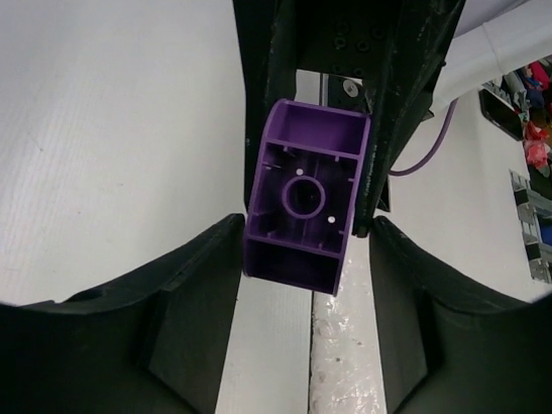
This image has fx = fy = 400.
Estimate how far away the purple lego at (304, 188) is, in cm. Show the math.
Real size ≈ 6.0 cm
Opposite edges: (287, 283), (320, 107)
Size in pixels = sqrt((320 - 287)^2 + (283 - 107)^2) = 179 px
Distance from the camera = focal length * real size / size in pixels = 400 * 6.0 / 179 = 13.4 cm
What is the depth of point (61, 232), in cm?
32.2
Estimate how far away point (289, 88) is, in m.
0.154
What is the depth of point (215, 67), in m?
0.479
